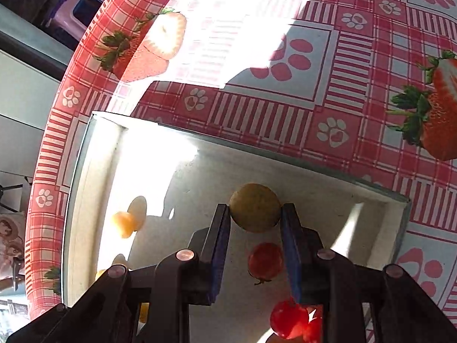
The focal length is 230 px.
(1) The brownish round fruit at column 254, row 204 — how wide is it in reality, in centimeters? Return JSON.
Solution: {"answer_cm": 2.7}
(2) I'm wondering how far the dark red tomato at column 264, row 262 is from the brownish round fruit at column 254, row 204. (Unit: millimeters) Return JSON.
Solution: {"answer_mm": 31}
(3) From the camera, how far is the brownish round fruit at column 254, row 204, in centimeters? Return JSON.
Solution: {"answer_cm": 11.3}
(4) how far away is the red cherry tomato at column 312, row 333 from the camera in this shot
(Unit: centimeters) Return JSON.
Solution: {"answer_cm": 9.6}
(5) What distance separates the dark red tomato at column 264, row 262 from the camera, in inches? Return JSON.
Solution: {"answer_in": 4.4}
